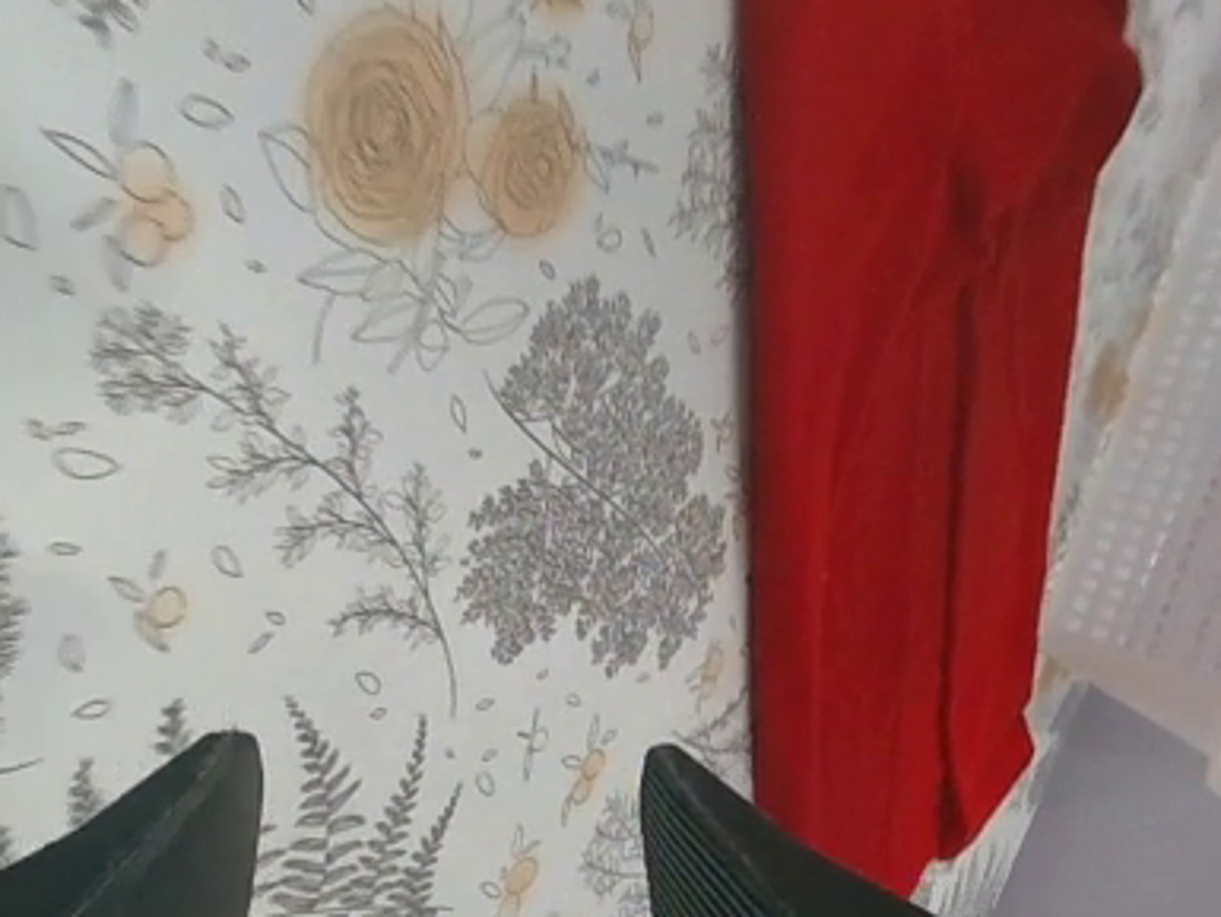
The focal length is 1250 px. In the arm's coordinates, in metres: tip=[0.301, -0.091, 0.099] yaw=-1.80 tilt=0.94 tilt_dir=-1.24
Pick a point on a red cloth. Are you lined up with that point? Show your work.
Red cloth: at (937, 61)
Going straight down, the gripper lands at: (52, 584)
Error right in the image ~ 0.267 m
Error up in the image ~ 0.075 m
Image right, in the arm's axes = (cos(yaw), sin(yaw)) = (cos(-1.80), sin(-1.80)) = (-0.227, -0.974)
Image up, in the arm's axes = (-sin(yaw), cos(yaw)) = (0.974, -0.227)
Move = error right * image right + error up * image up = 0.267 * (-0.227, -0.974) + 0.075 * (0.974, -0.227) = (0.012, -0.277) m
New position = tip + move = (0.301, -0.091) + (0.012, -0.277) = (0.313, -0.368) m
Distance to move = sqrt(0.012**2 + (-0.277)**2) = 0.277 m
Lined up (within 0.02 m)? 0.277 >= 0.02, so no
